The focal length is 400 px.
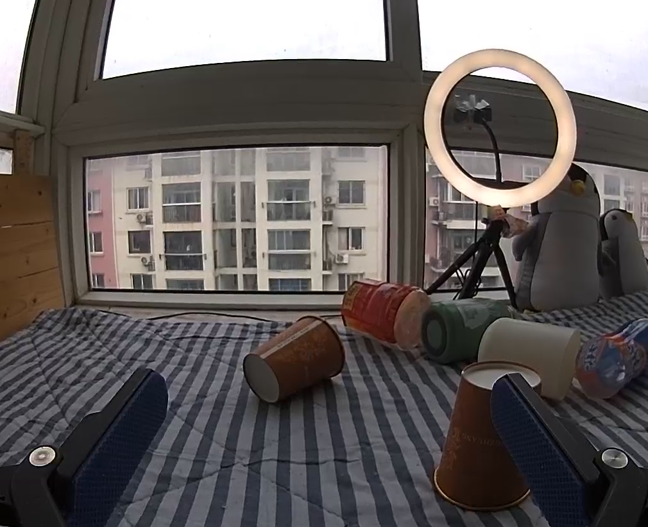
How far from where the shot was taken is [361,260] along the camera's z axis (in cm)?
77.7

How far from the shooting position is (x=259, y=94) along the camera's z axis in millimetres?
657

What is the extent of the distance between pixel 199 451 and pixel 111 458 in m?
0.24

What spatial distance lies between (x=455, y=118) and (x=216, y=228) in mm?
495

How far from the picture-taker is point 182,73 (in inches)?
25.52

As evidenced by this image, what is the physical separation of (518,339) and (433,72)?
54.7cm

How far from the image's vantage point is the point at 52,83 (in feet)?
2.04

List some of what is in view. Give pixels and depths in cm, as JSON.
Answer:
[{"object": "red can", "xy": [383, 312], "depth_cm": 48.5}, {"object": "brown paper cup", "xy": [476, 450], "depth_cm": 20.5}, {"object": "white cup", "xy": [534, 354], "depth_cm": 33.8}, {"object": "green can", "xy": [463, 328], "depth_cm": 43.3}]

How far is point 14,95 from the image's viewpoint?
1.899ft

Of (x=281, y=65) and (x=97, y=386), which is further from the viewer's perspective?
(x=281, y=65)

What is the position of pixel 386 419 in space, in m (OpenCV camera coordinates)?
(0.056, 0.142, 0.337)

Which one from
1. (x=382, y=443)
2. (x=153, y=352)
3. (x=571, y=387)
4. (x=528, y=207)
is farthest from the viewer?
(x=528, y=207)

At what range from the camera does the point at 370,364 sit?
0.46 m

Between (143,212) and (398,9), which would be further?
(143,212)

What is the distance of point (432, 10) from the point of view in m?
0.68

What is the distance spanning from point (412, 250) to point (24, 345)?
672 millimetres

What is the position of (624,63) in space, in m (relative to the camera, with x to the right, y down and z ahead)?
(0.773, -0.512, 0.699)

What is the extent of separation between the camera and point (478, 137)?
64.2 centimetres
